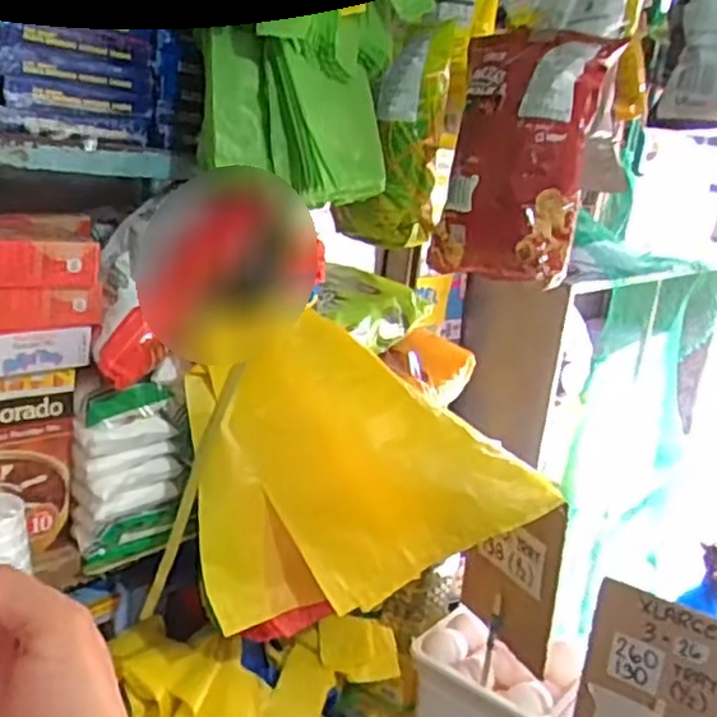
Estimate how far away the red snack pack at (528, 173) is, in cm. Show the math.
Edge pixels: (551, 33), (500, 279)
Actual size ≈ 26.1 cm
Size in the image = √((551 − 500)² + (279 − 33)²) = 251 px
Focal length ≈ 770 px
Depth = focal length × actual size / size in the image = 770 × 26.1 / 251 = 80.1 cm
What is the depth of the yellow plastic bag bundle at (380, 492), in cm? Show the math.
Edge pixels: (300, 315), (562, 505)
Actual size ≈ 31.8 cm
Size in the image = √((562 − 300)² + (505 − 315)²) = 324 px
Depth = focal length × actual size / size in the image = 770 × 31.8 / 324 = 75.6 cm
